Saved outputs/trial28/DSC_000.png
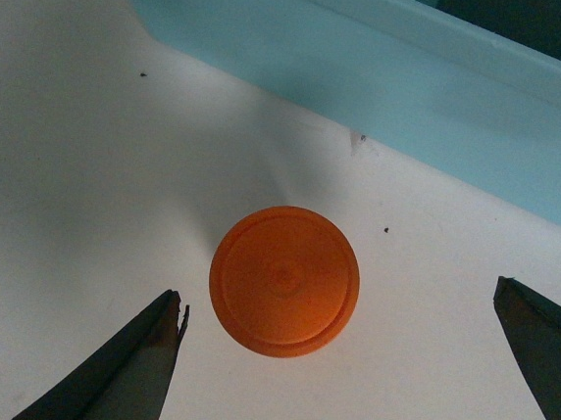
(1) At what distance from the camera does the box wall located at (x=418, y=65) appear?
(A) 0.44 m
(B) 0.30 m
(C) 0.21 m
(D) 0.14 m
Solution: (D)
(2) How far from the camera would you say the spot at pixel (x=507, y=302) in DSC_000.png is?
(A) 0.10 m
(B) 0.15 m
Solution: (A)
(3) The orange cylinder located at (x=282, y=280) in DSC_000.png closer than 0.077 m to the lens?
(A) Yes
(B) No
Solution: (B)
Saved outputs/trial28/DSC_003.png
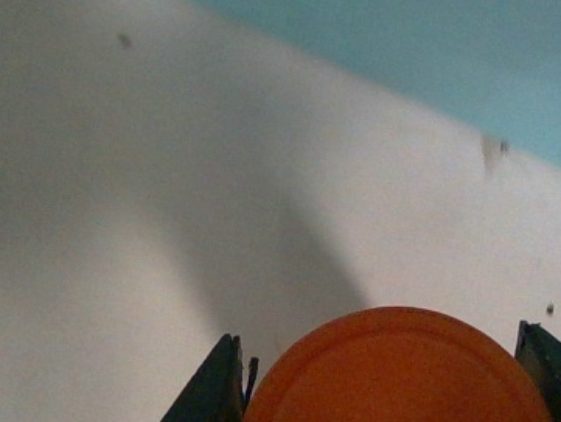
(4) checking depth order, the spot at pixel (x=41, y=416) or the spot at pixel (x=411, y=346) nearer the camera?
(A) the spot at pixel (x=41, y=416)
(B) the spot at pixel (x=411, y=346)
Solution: (B)
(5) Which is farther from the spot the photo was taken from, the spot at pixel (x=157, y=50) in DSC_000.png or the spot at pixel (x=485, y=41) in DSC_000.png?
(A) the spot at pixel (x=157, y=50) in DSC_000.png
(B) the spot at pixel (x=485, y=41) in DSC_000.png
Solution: (A)
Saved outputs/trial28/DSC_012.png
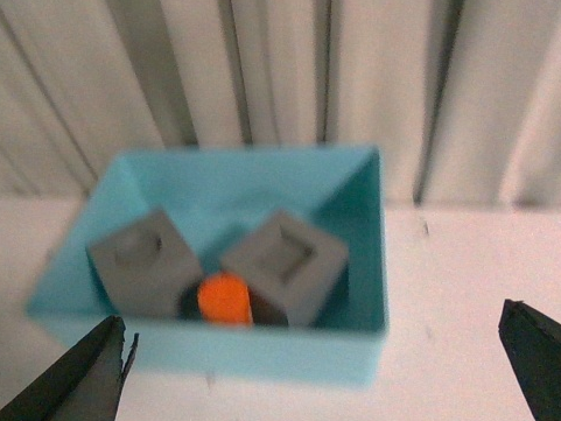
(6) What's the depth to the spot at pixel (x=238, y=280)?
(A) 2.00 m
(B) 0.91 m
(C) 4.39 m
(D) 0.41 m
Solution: (D)
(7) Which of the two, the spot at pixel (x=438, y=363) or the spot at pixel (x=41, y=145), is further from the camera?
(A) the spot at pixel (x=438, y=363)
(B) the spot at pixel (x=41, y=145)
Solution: (B)
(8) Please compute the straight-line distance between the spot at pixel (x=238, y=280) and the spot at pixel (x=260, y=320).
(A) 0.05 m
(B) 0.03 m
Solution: (A)
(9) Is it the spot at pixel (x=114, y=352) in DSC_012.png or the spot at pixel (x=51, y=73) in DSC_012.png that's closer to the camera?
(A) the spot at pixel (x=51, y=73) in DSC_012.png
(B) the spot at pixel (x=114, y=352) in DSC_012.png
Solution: (B)
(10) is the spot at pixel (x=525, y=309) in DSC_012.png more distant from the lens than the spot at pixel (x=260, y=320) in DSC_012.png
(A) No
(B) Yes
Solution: (A)
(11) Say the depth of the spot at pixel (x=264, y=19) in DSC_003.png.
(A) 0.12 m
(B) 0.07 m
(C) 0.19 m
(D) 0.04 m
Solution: (C)
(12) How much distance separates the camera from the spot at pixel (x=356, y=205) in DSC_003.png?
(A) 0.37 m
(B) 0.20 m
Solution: (B)
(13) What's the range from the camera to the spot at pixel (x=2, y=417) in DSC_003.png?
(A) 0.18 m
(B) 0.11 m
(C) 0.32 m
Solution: (A)
